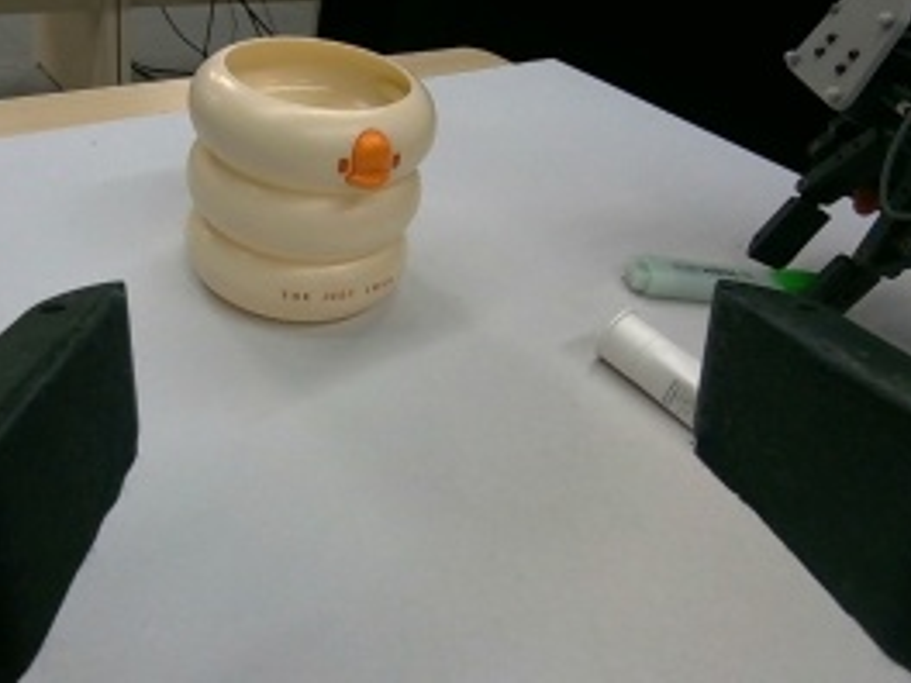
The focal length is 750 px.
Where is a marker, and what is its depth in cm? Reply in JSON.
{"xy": [678, 277], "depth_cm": 38.5}
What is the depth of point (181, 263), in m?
0.349
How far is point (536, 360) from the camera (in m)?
0.332
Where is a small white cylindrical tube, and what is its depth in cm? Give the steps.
Position in the image: (647, 357)
Edges: (640, 389), (674, 346)
Size in pixels = √((674 − 640)² + (389 − 346)²) = 55 px
Physical size ≈ 2.3 cm
Depth = focal length × physical size / size in pixels = 750 × 2.3 / 55 = 31.4 cm
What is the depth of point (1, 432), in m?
0.066
